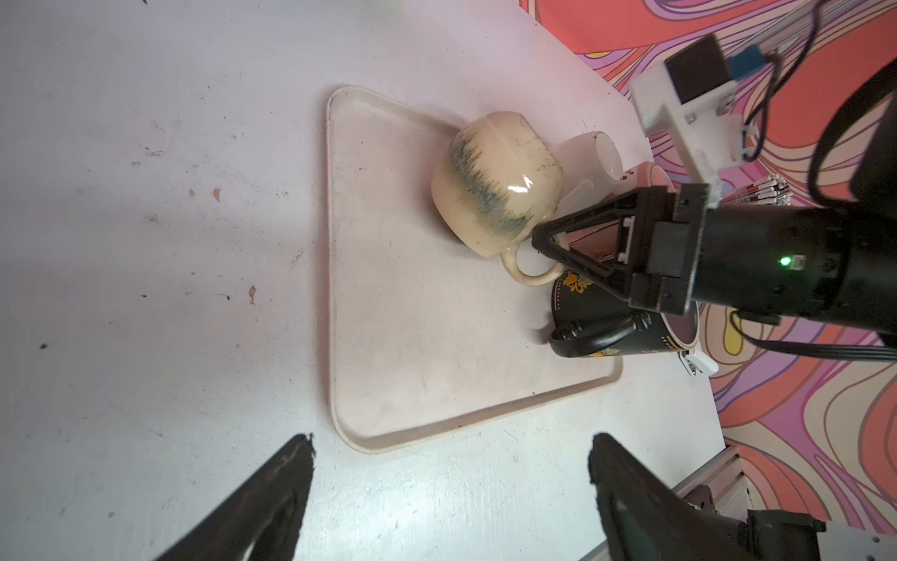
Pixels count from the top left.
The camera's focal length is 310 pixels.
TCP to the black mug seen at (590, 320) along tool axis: 21.3 cm.
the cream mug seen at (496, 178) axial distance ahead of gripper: 17.4 cm.
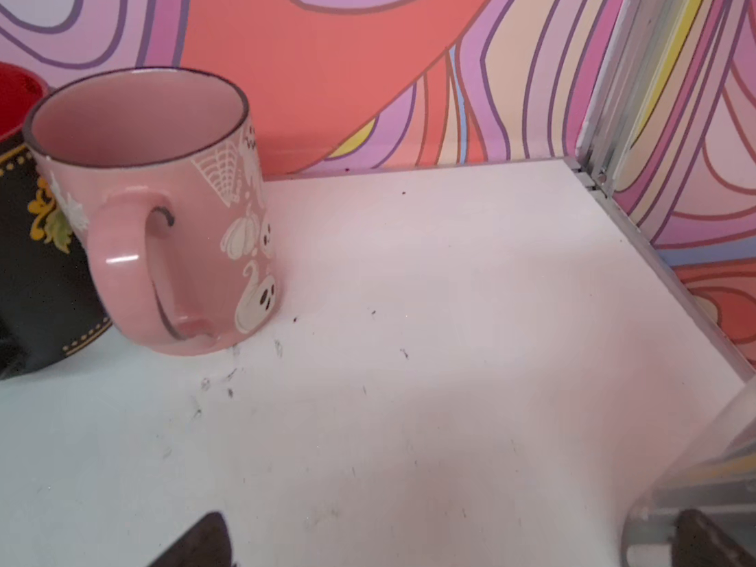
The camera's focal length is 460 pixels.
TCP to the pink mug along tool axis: 18.1 cm.
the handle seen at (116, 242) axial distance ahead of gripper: 9.0 cm.
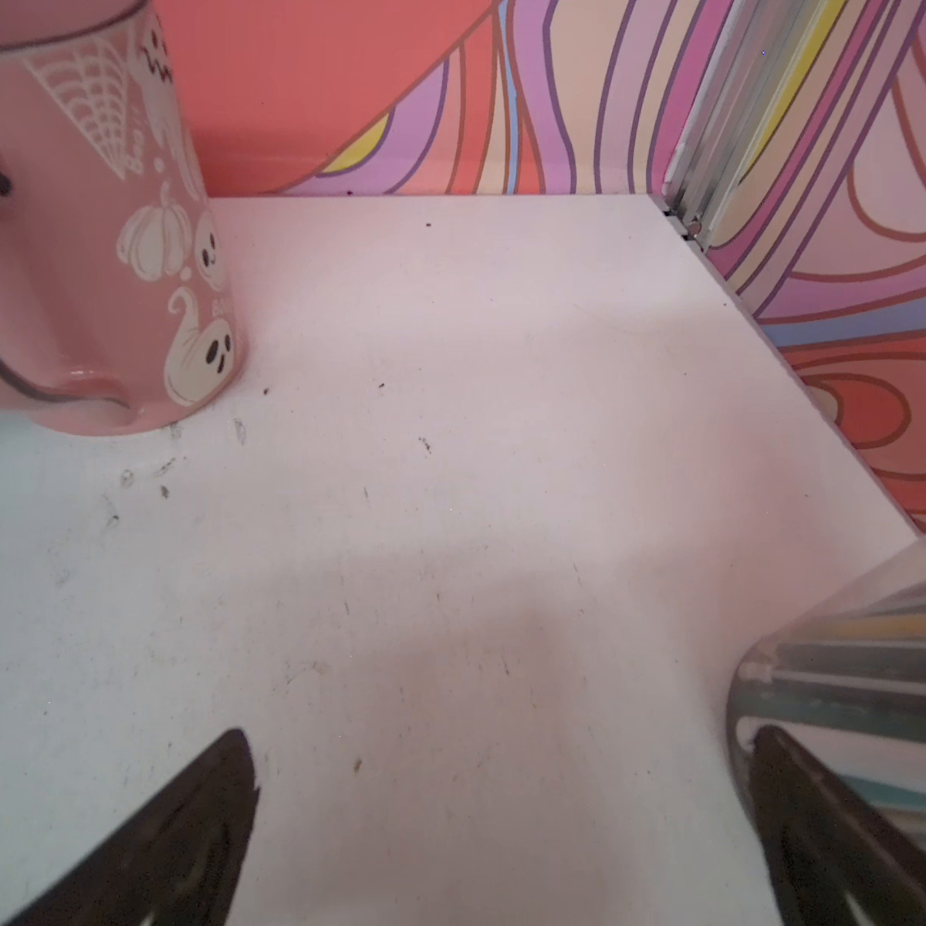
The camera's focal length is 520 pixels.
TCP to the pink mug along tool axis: 7.4 cm.
